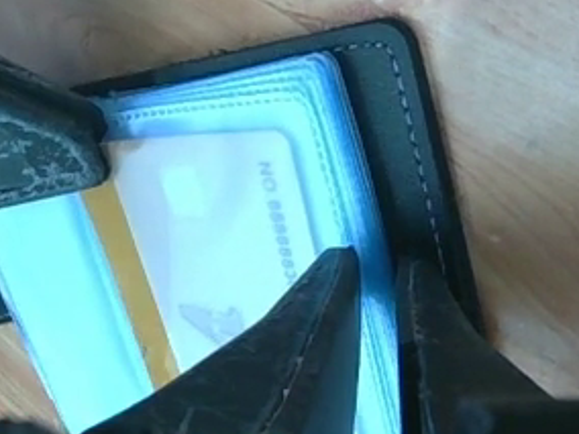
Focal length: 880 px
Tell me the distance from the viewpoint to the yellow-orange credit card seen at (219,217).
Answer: around 17.1 cm
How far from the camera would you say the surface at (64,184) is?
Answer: around 17.3 cm
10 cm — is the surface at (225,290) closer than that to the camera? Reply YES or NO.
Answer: NO
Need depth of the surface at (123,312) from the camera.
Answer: around 20.9 cm
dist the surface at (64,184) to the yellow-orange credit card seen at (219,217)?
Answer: around 3.0 cm
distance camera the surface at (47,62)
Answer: around 21.3 cm
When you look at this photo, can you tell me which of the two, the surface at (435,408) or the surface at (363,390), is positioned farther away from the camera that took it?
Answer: the surface at (363,390)
